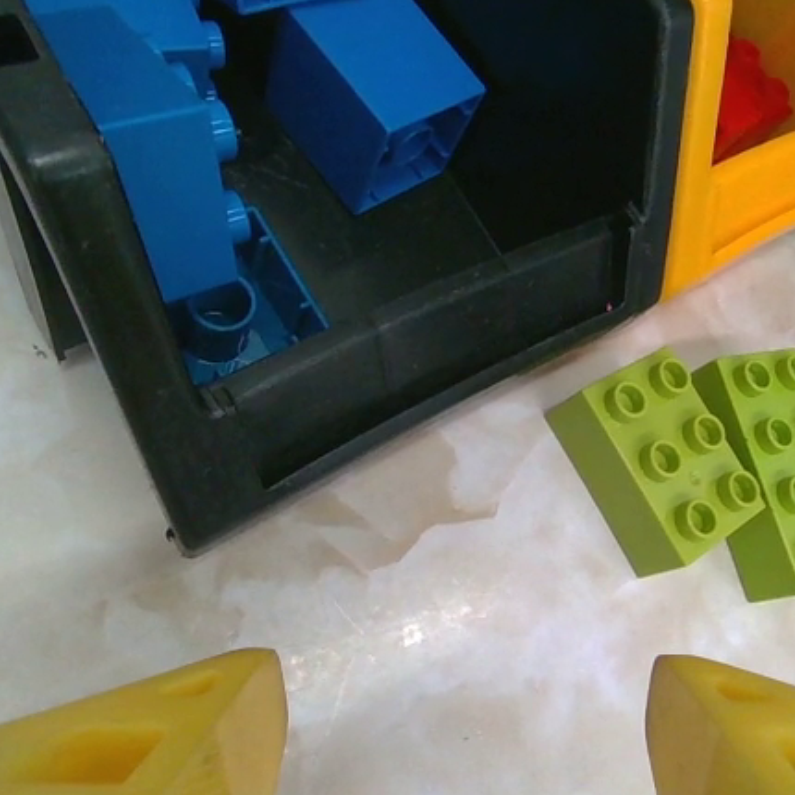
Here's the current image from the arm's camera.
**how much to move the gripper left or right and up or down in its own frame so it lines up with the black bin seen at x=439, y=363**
Left 6 millimetres and up 20 millimetres.

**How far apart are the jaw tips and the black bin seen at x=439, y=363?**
66 millimetres.

